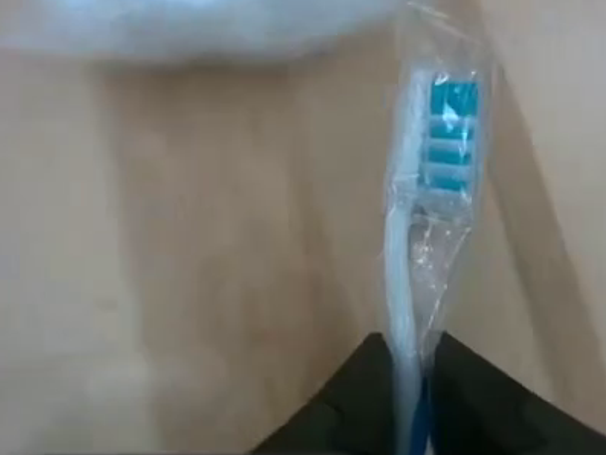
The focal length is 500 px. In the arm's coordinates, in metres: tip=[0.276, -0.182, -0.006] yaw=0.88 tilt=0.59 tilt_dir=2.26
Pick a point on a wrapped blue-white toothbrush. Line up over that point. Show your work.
Wrapped blue-white toothbrush: pixel (426, 185)
Spot straight below the gripper: (396, 356)
Error right in the image ≈ 0.004 m
Error up in the image ≈ 0.038 m
Image right, in the arm's axes = (cos(yaw), sin(yaw)) = (cos(0.88), sin(0.88)) = (0.637, 0.771)
Image up, in the arm's axes = (-sin(yaw), cos(yaw)) = (-0.771, 0.637)
Move = error right * image right + error up * image up = 0.004 * (0.637, 0.771) + 0.038 * (-0.771, 0.637) = (-0.027, 0.027) m
Goal = tip + move = (0.276, -0.182) + (-0.027, 0.027) = (0.249, -0.155) m
Length of the move = sqrt((-0.027)^2 + 0.027^2) = 0.038 m
Lined up before moving (within 0.02 m)? 0.038 >= 0.02, so no
